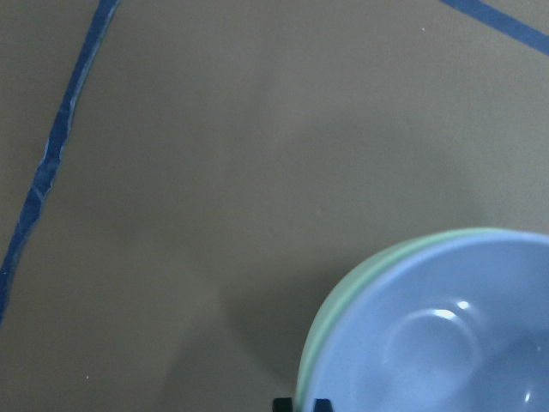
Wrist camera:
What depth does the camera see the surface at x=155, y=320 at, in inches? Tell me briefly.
Estimated at 8.3 inches.
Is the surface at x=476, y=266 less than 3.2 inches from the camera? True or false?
false
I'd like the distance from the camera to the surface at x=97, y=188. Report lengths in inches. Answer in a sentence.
The surface at x=97, y=188 sits about 8.0 inches away.
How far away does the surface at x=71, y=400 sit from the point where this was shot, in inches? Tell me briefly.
Maybe 8.3 inches.
